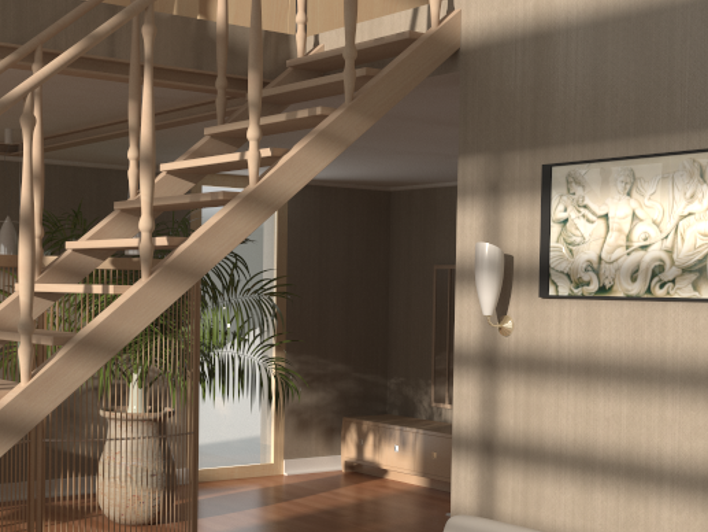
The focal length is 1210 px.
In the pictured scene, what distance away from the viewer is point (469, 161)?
4840 mm

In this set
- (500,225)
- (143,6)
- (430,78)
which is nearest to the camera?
(143,6)

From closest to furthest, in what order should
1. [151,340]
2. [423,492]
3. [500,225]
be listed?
[500,225] < [151,340] < [423,492]

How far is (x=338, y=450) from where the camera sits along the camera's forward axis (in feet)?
33.4

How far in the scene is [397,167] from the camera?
28.9 ft

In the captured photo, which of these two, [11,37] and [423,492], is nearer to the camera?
[11,37]

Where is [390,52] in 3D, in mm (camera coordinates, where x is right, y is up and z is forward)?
(154, 888, 5141)

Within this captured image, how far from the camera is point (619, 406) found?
4193 mm

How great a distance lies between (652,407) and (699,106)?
1.00 meters

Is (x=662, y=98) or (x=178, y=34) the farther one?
(x=178, y=34)

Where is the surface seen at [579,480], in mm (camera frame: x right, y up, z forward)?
(810, -768, 4327)

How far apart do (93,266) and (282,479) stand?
4.99 metres

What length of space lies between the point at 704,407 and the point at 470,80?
1655 mm

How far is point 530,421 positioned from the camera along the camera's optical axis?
178 inches

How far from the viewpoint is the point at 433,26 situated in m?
4.85

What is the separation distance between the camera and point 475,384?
4.77 m

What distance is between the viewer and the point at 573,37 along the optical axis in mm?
4423

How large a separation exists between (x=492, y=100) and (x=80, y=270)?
5.82 feet

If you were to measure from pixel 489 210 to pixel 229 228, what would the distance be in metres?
1.08

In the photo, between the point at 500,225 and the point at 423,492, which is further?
the point at 423,492

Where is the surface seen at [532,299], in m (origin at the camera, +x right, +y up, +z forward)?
(0.66, -0.13, 4.54)

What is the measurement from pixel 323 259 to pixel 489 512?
5.56m

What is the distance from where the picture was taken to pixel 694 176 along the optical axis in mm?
3964
